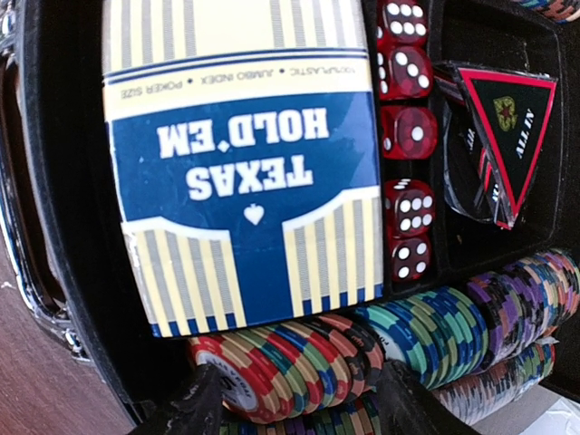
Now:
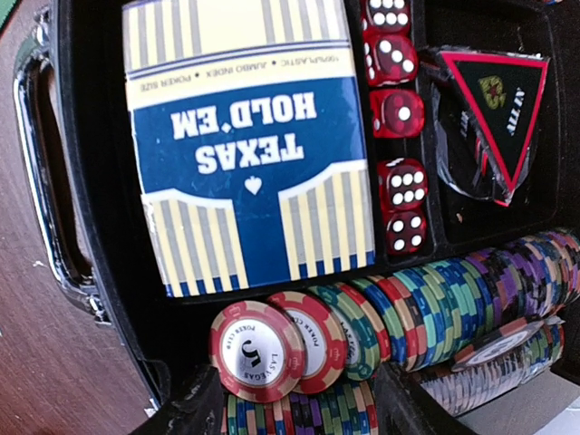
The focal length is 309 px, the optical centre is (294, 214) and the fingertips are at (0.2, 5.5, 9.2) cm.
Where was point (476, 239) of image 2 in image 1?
[478, 264]
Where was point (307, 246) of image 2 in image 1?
[313, 280]
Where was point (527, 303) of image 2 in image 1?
[526, 328]
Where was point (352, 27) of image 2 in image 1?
[368, 35]
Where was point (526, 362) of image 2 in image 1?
[520, 380]
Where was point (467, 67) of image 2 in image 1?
[483, 86]
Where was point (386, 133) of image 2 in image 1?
[398, 154]
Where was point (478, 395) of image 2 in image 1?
[475, 414]
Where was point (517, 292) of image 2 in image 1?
[517, 318]
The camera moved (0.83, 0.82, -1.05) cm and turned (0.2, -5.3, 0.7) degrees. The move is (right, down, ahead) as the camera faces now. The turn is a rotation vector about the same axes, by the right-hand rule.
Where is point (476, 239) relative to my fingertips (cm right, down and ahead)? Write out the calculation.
Same point in image 1: (478, 264)
Lens distortion: noticeable, but triangulation still works here
Without the rotation = (478, 264) rotated by (-0.2, 5.3, -0.7) degrees = (520, 266)
Shift in x = 520 - 476 = 44 px
Pixels from centre = 520 - 294 = 226 px
Depth = (focal length * move right - pixels from centre * move ahead) / shift = (309 * 0.83 - 226 * (-1.05)) / 44 = (256.47 - (-237.3)) / 44 = 493.77 / 44 = 11.2 cm
Right of the camera ≈ 7.5 cm
Down from the camera ≈ 1.0 cm
From the fingertips = (right, down, depth) - fingertips = (7.5, 1.0, 11.2) - (0.2, 5.5, 9.2) = (7.3, -4.5, 2.0) cm
Between the fingers? no
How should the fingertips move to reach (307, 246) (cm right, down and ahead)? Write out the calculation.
Same point in image 1: (313, 280)
Lens distortion: small
Without the rotation = (313, 280) rotated by (-0.2, 5.3, -0.7) degrees = (343, 281)
Shift in x = 343 - 307 = 36 px
Pixels from centre = 343 - 294 = 49 px
Depth = (focal length * move right - pixels from centre * move ahead) / shift = (309 * 0.83 - 49 * (-1.05)) / 36 = (256.47 - (-51.45)) / 36 = 307.92 / 36 = 8.6 cm
Right of the camera = (x - centre x) * depth / focal length = (307 - 294) * 8.6 / 309 = 0.4 cm
Down from the camera = (y - centre y) * depth / focal length = (246 - 214) * 8.6 / 309 = 0.9 cm
From the fingertips = (right, down, depth) - fingertips = (0.4, 0.9, 8.6) - (0.2, 5.5, 9.2) = (0.2, -4.6, -0.6) cm
Between the fingers? no
